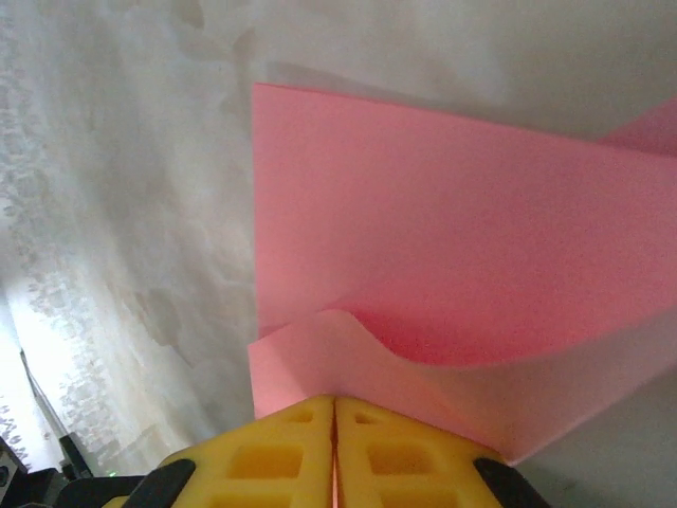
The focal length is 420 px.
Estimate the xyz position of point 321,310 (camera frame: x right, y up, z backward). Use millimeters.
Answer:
(-4, -11, -88)

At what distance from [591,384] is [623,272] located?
1.6 centimetres

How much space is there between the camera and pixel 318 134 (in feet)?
0.245

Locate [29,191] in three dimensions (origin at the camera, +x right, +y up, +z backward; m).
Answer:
(-0.201, 0.044, -0.267)

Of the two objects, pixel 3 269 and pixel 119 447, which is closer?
pixel 119 447

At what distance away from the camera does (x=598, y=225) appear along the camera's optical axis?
1.91 inches

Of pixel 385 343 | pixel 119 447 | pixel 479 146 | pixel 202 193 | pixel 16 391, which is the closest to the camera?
pixel 479 146

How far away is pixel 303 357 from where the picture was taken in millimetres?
97

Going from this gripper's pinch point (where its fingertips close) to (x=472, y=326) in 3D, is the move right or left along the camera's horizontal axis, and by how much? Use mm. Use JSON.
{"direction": "right", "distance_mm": 20}

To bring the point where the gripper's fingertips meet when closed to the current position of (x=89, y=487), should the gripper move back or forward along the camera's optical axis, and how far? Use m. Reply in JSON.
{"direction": "forward", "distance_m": 0.027}

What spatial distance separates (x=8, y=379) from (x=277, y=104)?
75.5 cm

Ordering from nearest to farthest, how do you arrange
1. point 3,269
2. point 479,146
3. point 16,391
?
1. point 479,146
2. point 3,269
3. point 16,391

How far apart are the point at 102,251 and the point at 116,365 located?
7.7 cm

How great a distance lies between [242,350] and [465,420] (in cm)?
7.0

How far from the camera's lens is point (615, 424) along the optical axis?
0.053 metres

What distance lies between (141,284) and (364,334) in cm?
11.8

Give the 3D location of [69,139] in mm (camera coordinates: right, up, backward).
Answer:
(-116, 51, -178)

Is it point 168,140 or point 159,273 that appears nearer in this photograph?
point 168,140

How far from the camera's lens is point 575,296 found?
0.052 m

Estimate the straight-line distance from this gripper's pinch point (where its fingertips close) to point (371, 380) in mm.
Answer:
16

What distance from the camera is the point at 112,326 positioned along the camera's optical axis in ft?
0.701

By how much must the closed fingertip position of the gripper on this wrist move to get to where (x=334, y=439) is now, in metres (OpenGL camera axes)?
(-0.001, 0.003, 0.020)

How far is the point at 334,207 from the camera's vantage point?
77 millimetres

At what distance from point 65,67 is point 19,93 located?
86 mm

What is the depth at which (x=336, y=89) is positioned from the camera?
0.229 ft

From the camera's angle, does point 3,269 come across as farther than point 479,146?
Yes

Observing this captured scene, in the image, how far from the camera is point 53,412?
0.547 m
